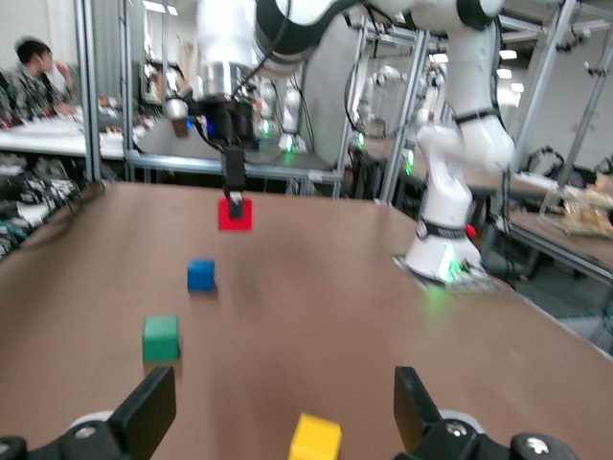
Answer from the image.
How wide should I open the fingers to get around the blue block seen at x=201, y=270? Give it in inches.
roughly 2.1 inches
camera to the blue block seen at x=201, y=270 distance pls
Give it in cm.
roughly 76.7 centimetres
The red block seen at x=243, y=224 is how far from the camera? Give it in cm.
roughly 66.1 centimetres
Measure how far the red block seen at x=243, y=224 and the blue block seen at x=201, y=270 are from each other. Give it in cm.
roughly 17.6 centimetres
